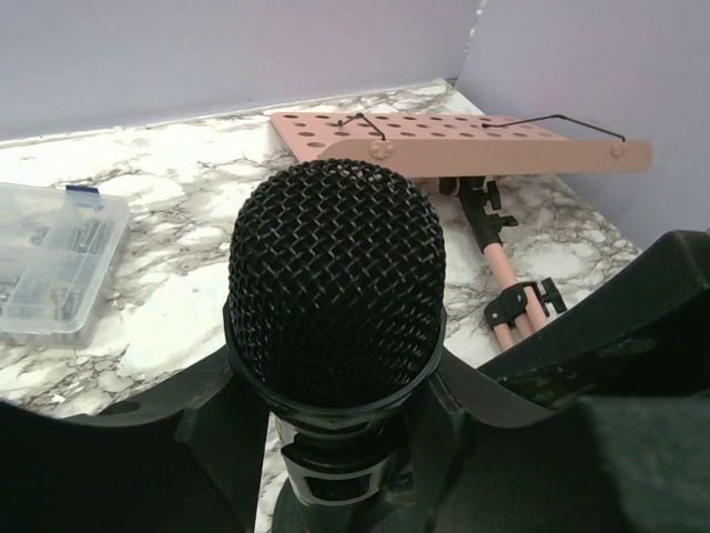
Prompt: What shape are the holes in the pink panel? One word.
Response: Round

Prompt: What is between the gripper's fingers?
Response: a black mesh-headed microphone

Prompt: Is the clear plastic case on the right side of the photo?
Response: No, the clear plastic case is on the left.

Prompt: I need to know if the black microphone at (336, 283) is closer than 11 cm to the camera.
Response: Yes

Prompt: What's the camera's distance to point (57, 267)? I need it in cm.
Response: 33.0 cm

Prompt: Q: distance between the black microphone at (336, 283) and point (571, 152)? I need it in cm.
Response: 45.2 cm

